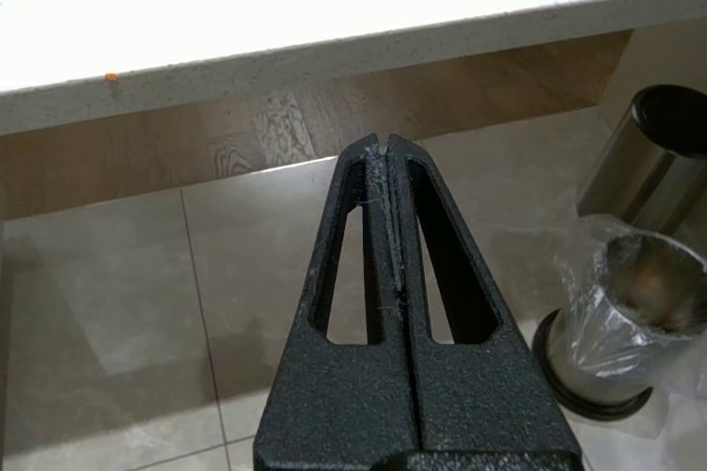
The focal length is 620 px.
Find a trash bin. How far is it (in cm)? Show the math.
Location: (670, 145)
Opposite edges: (612, 136), (702, 190)
Span in the image = √((702 - 612)² + (190 - 136)²) = 105 px
Physical span ≈ 20.0 cm
Distance = focal length × physical span / span in the image = 620 × 20.0 / 105 = 118.1 cm
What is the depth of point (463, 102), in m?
1.712
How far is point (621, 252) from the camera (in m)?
1.027
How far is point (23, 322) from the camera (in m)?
1.236
